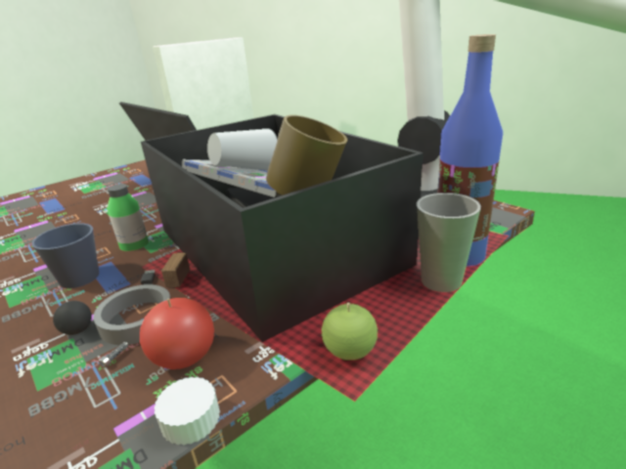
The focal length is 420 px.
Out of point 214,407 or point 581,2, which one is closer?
point 214,407

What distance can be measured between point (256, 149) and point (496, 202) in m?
0.46

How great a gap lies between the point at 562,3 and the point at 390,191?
36.4cm

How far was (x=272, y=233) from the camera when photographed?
442 mm

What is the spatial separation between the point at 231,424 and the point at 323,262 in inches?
7.94

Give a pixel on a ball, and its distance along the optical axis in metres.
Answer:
(71, 318), 0.506 metres

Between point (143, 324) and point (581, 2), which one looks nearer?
point (143, 324)

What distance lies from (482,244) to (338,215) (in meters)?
0.24

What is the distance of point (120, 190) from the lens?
0.68 m

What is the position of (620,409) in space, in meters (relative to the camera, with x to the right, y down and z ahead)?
(1.054, 0.601, 1.427)

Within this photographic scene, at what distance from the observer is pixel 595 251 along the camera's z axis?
2.31 meters

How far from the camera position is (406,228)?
570 mm

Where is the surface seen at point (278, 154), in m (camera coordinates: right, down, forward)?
(-0.043, -0.098, 0.514)

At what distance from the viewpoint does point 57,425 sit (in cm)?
40.7

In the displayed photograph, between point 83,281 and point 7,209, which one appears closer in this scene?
point 83,281

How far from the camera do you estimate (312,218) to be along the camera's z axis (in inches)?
18.39

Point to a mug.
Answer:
(304, 154)

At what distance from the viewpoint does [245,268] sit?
0.45 metres

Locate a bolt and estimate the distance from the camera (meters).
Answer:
[112, 355], 0.477 meters

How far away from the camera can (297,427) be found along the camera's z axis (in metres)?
1.45
